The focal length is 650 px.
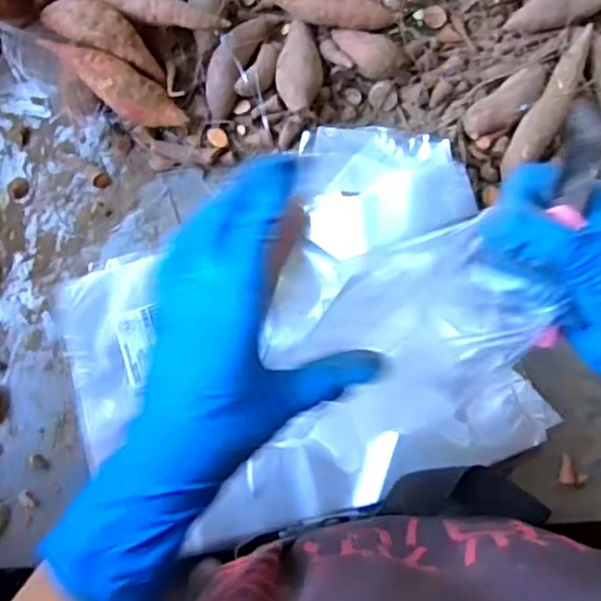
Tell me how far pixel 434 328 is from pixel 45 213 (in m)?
0.351

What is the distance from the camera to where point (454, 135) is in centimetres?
54.2

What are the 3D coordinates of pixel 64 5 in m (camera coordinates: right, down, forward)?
(-0.192, -0.239, 0.485)

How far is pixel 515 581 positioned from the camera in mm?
296

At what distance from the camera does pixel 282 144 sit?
1.777 feet

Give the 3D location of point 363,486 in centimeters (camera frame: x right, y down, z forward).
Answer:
(4.4, 13.1, 50.1)

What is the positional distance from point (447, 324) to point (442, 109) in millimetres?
275

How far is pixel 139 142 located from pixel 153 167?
0.081 ft

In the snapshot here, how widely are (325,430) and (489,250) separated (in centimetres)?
16.4

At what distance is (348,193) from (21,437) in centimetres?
32.2

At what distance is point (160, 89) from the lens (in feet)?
1.681

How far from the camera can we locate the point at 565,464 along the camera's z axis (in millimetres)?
530

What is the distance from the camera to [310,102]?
538 mm

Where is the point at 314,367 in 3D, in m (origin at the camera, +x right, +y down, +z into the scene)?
(0.005, 0.028, 0.302)

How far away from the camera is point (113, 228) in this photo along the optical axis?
0.537m

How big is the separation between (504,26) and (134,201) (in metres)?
0.363

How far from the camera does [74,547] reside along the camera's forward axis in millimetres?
287

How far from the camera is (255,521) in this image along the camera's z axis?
19.98 inches
